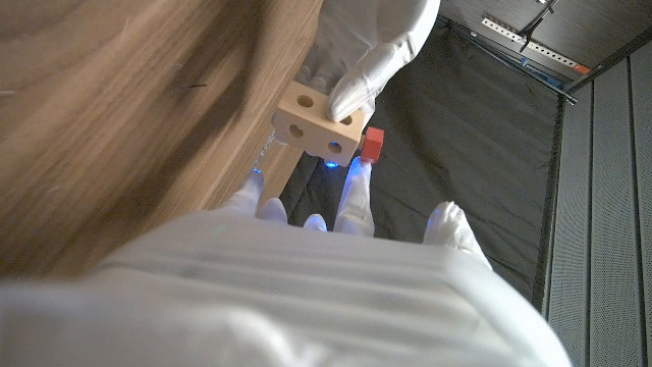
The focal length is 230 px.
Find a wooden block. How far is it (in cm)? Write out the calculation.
Location: (327, 138)
Opposite edges: (278, 106), (357, 142)
Size in pixels = sqrt((357 - 278)**2 + (142 - 106)**2) = 87 px
Actual size ~ 5.3 cm
Depth = focal length * actual size / size in pixels = 230 * 5.3 / 87 = 14.0 cm
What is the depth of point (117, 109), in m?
0.14
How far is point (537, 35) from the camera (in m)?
1.67
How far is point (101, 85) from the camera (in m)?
0.13
